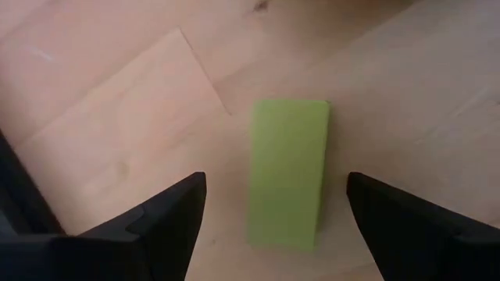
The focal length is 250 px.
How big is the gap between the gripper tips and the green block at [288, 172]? 0.4 inches in a straight line.
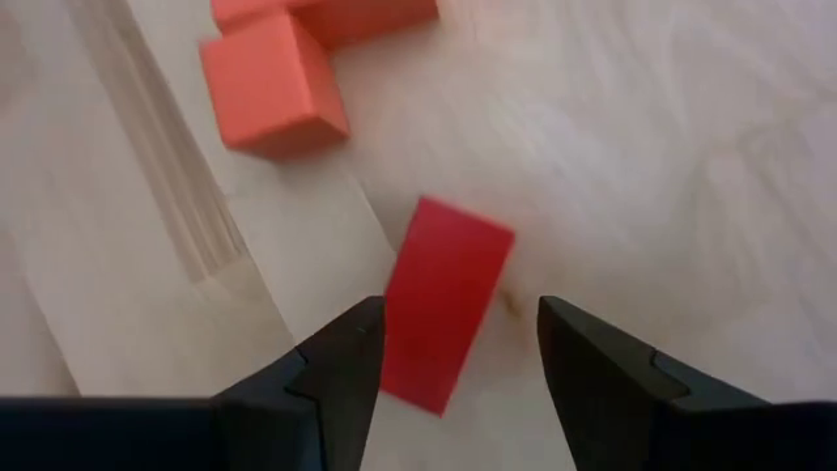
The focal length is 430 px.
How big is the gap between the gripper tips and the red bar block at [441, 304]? 0.6 inches in a straight line.
